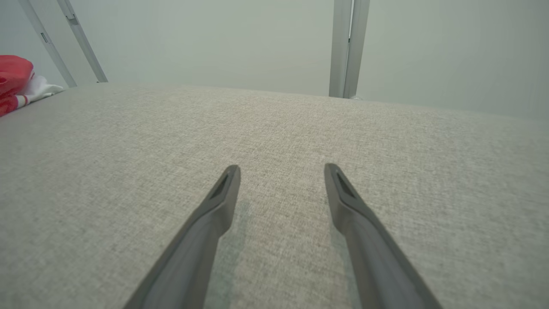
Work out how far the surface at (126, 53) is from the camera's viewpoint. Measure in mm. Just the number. 792
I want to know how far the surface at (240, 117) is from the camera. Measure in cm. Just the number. 20.1
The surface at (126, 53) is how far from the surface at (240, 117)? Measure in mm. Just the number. 871
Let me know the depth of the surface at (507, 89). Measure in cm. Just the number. 40.8
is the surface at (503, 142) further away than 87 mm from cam Yes
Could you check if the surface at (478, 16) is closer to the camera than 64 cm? Yes
